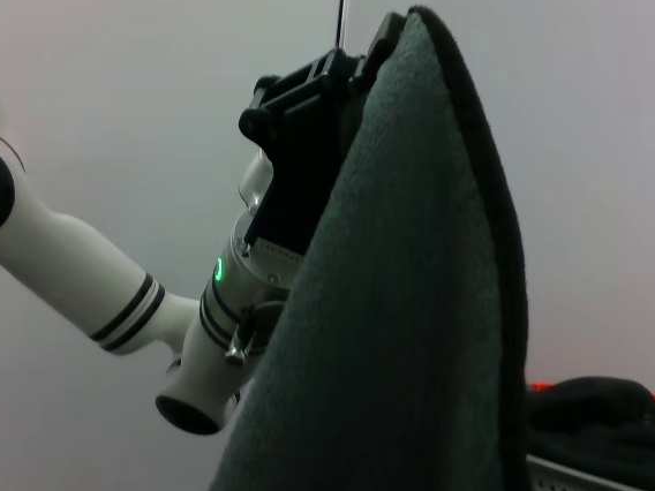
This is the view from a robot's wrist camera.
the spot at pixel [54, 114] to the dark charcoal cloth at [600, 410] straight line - 53.0 centimeters
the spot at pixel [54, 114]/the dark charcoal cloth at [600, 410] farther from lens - the spot at pixel [54, 114]
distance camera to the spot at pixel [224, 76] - 67.7 centimeters
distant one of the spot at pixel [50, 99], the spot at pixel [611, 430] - the spot at pixel [50, 99]
